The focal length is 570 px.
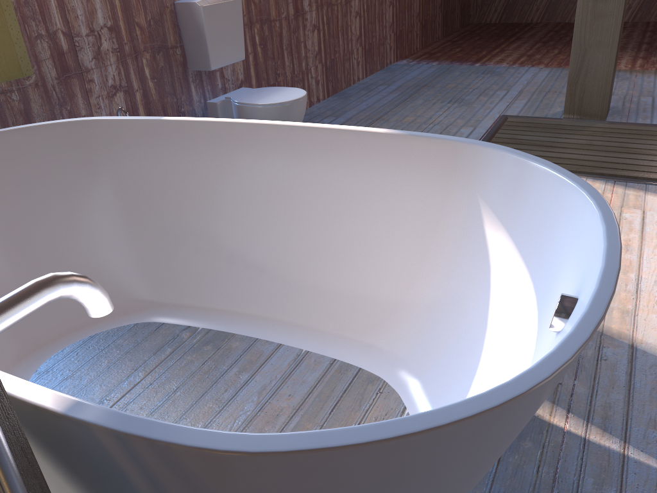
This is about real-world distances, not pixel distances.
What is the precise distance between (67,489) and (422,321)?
100cm

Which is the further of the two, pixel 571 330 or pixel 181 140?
pixel 181 140

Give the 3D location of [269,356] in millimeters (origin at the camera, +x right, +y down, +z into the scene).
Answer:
(-184, 346, 1788)

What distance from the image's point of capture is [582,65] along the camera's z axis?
3.53 m

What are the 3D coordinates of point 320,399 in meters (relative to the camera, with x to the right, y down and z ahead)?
(-0.02, 0.43, 1.60)

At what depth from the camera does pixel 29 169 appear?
194 centimetres

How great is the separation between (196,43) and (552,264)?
250 cm

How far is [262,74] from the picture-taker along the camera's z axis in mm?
3822

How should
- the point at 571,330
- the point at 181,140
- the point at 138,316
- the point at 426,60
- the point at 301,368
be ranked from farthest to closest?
the point at 426,60, the point at 138,316, the point at 181,140, the point at 301,368, the point at 571,330

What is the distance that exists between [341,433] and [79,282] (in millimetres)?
404

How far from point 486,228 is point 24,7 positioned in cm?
208

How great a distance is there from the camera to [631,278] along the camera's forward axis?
6.65ft

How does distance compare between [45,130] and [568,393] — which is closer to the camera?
[568,393]

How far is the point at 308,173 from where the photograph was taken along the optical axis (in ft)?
5.69

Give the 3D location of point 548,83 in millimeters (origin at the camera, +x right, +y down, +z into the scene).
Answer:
(1770, -1315, 4583)

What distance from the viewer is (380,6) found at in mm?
5230

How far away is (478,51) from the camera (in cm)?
599

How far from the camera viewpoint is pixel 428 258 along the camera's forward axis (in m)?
1.60

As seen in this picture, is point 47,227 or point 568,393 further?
point 47,227

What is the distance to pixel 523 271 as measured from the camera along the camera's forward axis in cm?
132

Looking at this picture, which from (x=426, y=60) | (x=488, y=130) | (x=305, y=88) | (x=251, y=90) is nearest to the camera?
(x=251, y=90)

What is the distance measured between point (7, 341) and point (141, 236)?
538mm

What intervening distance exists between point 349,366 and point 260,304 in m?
0.39
